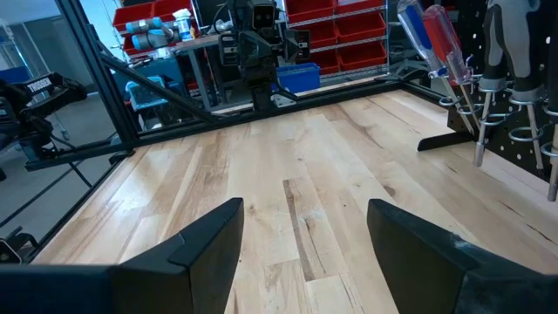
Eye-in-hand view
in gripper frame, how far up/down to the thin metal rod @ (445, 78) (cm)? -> up by 2.6 cm
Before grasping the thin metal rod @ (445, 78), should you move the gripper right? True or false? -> true
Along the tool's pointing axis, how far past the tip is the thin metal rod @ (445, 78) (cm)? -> 27.9 cm
